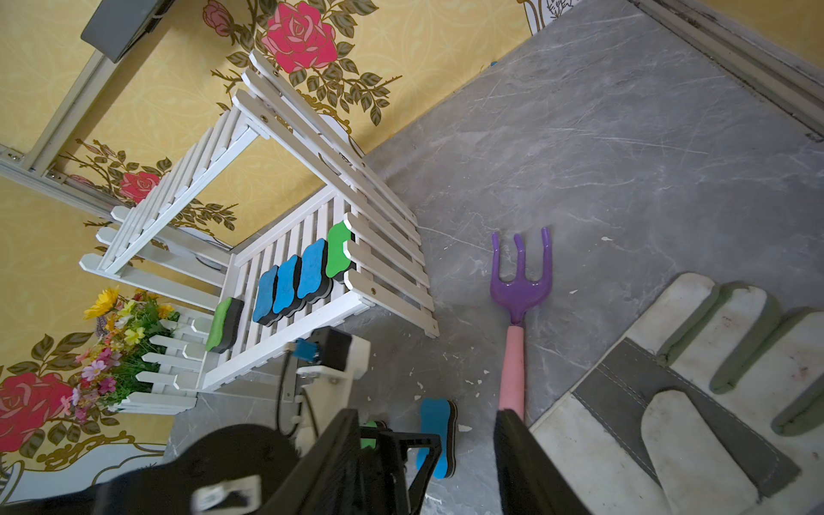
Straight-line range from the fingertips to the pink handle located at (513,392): 232 millimetres.
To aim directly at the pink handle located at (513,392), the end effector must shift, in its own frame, down.
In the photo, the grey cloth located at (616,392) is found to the right of the gripper.
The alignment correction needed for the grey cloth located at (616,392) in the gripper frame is 175 millimetres to the right and 130 millimetres down.
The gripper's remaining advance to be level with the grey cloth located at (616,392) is 123 millimetres.
